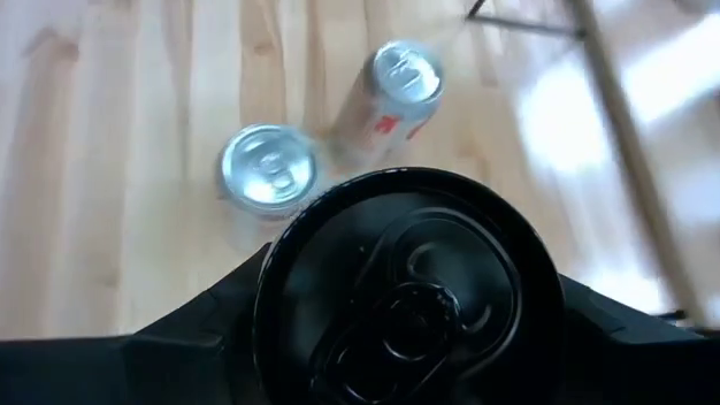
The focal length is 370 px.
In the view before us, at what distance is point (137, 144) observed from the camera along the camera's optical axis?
1.019 ft

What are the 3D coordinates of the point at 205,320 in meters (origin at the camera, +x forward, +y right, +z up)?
(0.063, -0.026, -0.020)

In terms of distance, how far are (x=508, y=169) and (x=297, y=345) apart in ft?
1.302

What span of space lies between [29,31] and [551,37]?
23.55 inches

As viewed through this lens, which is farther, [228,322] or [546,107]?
[546,107]

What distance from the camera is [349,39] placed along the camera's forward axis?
0.414 metres

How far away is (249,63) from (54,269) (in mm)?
237

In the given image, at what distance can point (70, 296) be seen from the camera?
0.264 metres

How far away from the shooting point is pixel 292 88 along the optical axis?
37.2 centimetres

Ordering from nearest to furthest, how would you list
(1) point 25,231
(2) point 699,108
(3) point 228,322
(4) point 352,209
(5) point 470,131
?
(3) point 228,322
(4) point 352,209
(1) point 25,231
(2) point 699,108
(5) point 470,131

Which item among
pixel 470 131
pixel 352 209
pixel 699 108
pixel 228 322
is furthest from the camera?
pixel 470 131

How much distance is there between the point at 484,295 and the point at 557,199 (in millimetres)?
406

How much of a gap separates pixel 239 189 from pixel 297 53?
0.236 meters

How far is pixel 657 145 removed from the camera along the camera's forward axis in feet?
0.938

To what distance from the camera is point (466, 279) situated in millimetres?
79

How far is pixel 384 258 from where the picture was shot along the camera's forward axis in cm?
7.9

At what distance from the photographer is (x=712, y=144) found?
308 millimetres

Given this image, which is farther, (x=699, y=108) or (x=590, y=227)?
(x=590, y=227)

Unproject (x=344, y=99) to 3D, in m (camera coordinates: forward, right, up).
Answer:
(0.386, -0.016, 0.107)

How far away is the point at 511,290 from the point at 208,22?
1.292 ft

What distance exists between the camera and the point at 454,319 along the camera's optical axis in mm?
75

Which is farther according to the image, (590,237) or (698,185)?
(590,237)

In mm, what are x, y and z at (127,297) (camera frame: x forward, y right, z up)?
(274, -172, -70)
